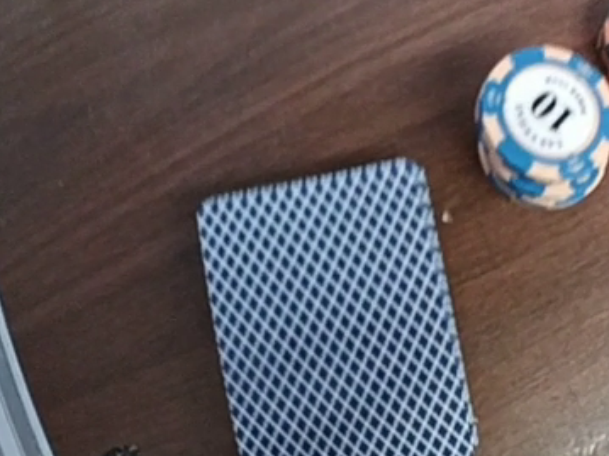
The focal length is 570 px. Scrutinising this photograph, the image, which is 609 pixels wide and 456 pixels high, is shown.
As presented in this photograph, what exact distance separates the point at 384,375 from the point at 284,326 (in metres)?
0.030

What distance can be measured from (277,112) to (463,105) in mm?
61

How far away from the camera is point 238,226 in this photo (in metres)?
0.160

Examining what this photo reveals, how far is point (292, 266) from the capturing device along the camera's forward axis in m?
0.156

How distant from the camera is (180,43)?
0.193 metres

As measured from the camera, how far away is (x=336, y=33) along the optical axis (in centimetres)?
18.6

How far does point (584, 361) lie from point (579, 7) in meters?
0.124

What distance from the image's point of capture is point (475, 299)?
165 mm

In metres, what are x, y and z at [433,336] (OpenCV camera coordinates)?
(0.034, 0.029, 0.148)

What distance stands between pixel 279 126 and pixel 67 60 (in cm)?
8.9

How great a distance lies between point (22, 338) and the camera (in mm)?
181

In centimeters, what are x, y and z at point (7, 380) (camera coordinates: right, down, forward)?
(-11.4, 5.8, 19.5)

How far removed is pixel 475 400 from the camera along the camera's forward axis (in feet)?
0.522

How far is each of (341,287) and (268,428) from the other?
43 mm

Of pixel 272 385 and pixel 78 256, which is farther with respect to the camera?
pixel 78 256

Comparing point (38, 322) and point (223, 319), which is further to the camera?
point (38, 322)

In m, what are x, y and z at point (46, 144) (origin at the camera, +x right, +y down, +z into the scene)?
(-0.094, -0.029, 0.193)

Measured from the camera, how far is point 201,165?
0.183 m

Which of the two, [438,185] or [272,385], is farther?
[438,185]

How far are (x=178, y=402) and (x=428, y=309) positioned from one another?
8.2 cm

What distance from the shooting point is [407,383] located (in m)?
0.147
